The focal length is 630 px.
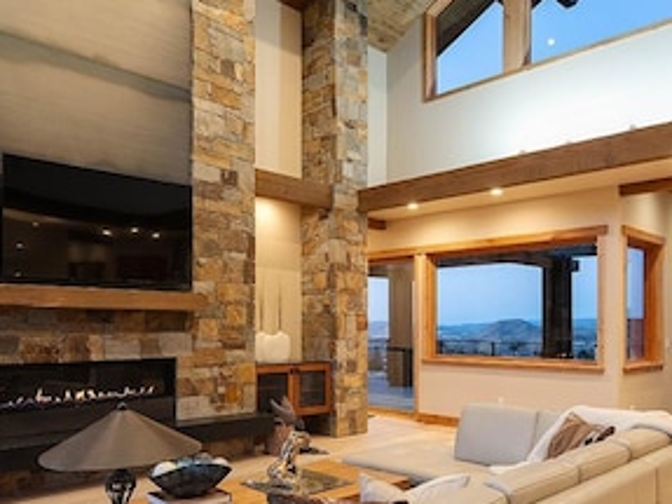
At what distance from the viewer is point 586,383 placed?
6.57m

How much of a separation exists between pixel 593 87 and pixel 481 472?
4.74 meters

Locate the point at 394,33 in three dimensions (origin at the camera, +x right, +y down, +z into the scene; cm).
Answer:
(76, -275, 857)

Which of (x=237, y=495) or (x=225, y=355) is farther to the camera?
(x=225, y=355)

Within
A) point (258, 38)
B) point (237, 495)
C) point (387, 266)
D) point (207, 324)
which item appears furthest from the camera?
point (387, 266)

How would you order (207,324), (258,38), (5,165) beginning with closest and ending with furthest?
(5,165) → (207,324) → (258,38)

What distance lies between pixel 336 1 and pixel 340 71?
757 millimetres

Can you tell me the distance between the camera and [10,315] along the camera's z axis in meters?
4.61

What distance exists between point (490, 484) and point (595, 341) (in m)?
5.15

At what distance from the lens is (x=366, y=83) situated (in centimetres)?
776

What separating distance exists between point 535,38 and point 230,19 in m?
3.51

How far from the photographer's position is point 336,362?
22.8 ft

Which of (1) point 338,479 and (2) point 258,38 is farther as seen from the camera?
(2) point 258,38

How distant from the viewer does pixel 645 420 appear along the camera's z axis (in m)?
3.21

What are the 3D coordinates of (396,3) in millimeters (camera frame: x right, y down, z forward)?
(747, -2985, 8200)

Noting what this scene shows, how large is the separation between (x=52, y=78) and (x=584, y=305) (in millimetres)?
5610

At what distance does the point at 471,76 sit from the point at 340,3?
1811 mm

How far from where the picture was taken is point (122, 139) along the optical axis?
5448 mm

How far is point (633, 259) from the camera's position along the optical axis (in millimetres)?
6959

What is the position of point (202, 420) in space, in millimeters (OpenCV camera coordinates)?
(-1194, 1529, 5440)

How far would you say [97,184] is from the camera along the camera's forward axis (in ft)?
16.7

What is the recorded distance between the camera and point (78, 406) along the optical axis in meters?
4.90
